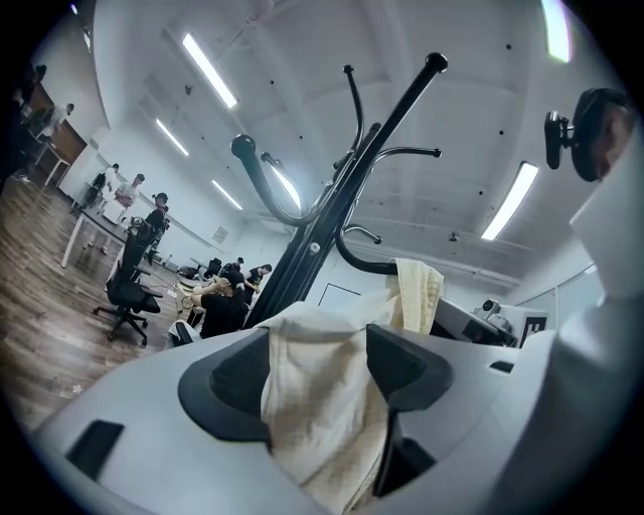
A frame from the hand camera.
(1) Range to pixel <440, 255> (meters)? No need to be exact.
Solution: 2.59 m
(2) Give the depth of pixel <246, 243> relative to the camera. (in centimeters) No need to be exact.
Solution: 518 cm
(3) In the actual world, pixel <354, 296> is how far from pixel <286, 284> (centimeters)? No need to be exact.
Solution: 225 cm
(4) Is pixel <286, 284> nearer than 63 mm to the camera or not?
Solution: no
